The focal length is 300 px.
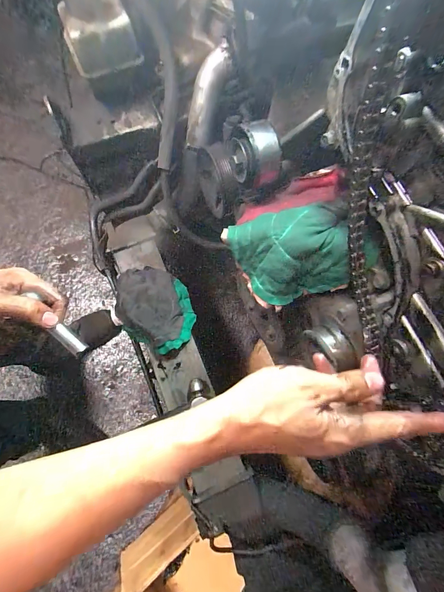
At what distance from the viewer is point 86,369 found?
963 mm

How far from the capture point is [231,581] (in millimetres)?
796

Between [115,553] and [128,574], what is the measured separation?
0.180 m

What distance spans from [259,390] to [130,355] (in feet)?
2.761

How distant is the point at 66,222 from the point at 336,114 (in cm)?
112.4

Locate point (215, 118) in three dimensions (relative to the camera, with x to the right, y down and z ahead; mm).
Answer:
(-12, -329, 554)

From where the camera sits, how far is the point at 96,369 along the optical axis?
96.7cm

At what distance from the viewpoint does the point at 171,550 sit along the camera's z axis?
68.0cm

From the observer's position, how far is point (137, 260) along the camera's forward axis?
62.0 centimetres

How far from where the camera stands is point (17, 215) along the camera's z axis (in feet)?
3.569

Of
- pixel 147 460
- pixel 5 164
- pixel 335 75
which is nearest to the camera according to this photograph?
pixel 147 460

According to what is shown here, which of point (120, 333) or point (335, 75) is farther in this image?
point (120, 333)

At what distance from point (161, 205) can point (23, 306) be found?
1.463 ft

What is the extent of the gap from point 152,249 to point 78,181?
75.7 centimetres

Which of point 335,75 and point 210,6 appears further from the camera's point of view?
point 210,6

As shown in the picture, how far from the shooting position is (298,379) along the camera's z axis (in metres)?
0.218

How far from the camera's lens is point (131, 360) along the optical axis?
983mm

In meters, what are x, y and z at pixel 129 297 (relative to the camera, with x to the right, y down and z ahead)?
(-0.179, 0.003, 0.579)

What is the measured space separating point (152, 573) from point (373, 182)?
0.856 m

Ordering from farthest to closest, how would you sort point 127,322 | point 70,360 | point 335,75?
point 70,360 → point 127,322 → point 335,75

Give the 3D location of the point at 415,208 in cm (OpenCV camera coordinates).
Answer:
(15.7, -7.0, 24.1)

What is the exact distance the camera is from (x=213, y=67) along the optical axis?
1.693 feet

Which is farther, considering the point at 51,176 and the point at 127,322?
the point at 51,176
